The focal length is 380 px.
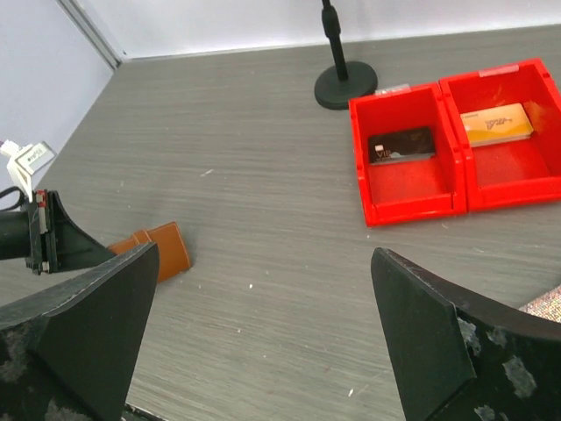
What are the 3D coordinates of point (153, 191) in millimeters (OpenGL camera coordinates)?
(-233, 34, -687)

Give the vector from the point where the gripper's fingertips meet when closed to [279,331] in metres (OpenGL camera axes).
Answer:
(0.006, -0.136, -0.329)

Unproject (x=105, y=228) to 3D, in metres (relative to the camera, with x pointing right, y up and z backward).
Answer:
(-0.317, -0.033, -0.673)

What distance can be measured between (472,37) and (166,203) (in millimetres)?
599

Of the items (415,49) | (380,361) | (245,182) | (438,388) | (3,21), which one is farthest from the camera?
(3,21)

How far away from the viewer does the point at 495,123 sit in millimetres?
530

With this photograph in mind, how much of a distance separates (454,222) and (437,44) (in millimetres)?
360

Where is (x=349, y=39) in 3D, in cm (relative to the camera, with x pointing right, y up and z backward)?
(13.5, 33.8, -75.2)

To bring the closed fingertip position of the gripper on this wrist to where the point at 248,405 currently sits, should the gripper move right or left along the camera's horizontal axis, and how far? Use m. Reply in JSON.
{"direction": "left", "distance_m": 0.030}

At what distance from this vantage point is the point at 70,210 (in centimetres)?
73.0

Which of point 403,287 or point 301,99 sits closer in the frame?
point 403,287

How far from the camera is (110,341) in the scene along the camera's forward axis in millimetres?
106

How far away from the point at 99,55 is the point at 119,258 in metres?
1.076

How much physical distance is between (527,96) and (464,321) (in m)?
0.545

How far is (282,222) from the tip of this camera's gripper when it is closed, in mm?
418

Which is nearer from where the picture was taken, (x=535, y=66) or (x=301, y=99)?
(x=535, y=66)

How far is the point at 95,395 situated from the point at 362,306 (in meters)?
0.402

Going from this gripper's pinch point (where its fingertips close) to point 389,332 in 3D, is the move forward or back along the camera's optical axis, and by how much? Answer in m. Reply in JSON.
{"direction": "back", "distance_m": 0.021}

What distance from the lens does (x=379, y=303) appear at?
0.141 metres

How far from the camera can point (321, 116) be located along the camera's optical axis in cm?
66.2

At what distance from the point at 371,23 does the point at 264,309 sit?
560 millimetres

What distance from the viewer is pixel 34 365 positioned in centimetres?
7.2

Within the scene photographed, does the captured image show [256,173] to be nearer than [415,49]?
Yes

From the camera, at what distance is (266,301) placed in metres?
0.505

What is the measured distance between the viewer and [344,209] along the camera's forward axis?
21.58 inches

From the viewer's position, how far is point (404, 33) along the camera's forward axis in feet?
2.334

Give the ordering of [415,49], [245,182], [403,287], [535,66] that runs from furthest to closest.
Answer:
[415,49]
[245,182]
[535,66]
[403,287]
